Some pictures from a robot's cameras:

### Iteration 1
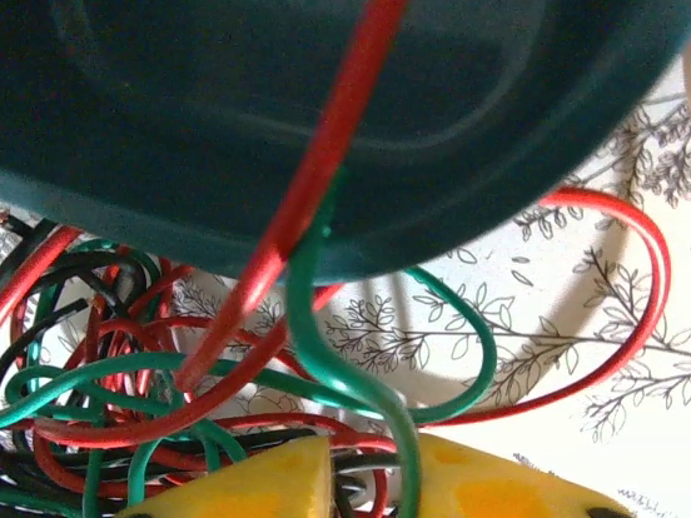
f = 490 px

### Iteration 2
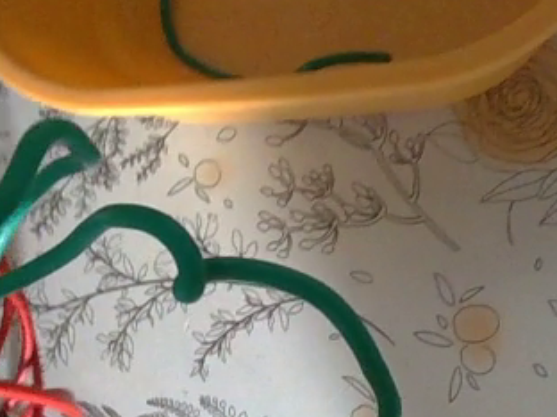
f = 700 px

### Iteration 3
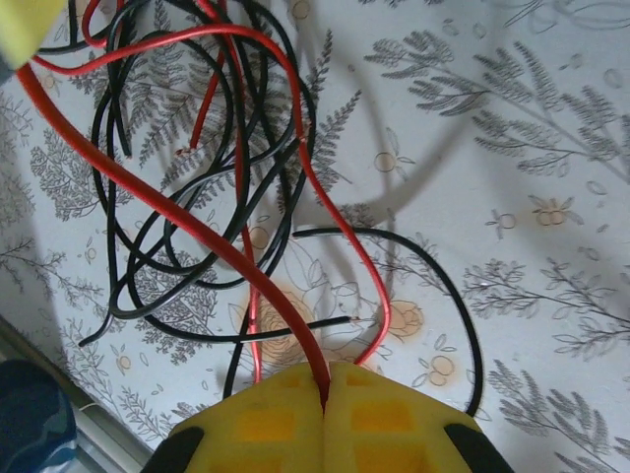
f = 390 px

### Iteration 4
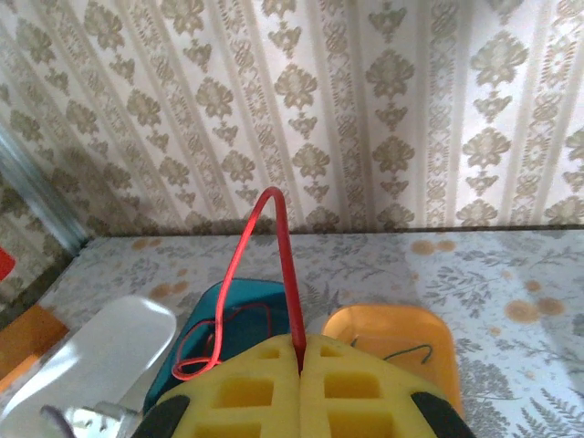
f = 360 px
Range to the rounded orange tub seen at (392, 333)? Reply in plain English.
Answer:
In this image, the depth of the rounded orange tub seen at (392, 333) is roughly 50.3 centimetres.
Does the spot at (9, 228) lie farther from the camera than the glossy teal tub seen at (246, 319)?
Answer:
yes
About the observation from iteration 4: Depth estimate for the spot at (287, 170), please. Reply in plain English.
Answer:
The range from the camera to the spot at (287, 170) is 65.6 centimetres.
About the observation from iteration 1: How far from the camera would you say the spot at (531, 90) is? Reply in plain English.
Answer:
The spot at (531, 90) has a depth from the camera of 10.0 centimetres.
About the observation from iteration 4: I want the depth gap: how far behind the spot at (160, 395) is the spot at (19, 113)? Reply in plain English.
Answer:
From the camera, the spot at (19, 113) is more distant than the spot at (160, 395) by 22.5 centimetres.
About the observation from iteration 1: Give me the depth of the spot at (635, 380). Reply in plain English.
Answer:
Looking through the camera, the spot at (635, 380) is about 11.0 centimetres away.
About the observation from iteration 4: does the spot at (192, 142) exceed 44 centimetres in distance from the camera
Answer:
yes
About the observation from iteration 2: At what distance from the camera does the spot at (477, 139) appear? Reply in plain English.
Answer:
Along the camera's viewing axis, the spot at (477, 139) is 19.9 centimetres out.
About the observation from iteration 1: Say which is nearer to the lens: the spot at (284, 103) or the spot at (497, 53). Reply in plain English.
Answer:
Of the spot at (497, 53) and the spot at (284, 103), the one nearer the lens is the spot at (497, 53).
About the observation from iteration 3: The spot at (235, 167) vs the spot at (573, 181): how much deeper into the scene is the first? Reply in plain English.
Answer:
The depth gap between the spot at (573, 181) and the farther spot at (235, 167) is 2.9 centimetres.
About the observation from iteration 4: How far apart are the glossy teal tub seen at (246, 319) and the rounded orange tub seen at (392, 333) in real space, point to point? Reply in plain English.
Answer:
Taking depth into account, the glossy teal tub seen at (246, 319) and the rounded orange tub seen at (392, 333) are 23.5 centimetres apart.
